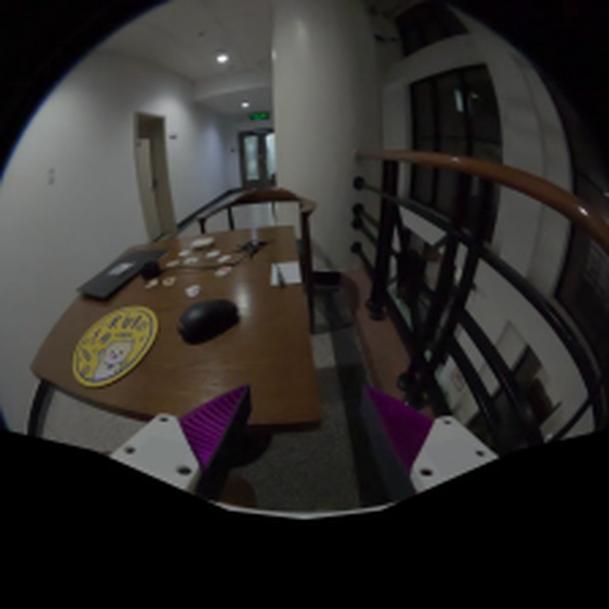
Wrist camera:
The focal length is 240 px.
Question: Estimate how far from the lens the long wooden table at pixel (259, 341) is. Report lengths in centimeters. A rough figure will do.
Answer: 35 centimetres, roughly.

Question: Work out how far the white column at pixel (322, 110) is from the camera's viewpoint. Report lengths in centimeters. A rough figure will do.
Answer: The white column at pixel (322, 110) sits about 116 centimetres away.

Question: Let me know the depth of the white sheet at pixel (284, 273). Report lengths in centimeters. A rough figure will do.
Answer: Roughly 52 centimetres.

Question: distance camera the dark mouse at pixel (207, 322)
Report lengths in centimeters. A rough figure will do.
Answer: 35 centimetres from the camera.

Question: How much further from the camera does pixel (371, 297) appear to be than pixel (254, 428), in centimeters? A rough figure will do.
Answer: 117 centimetres behind.

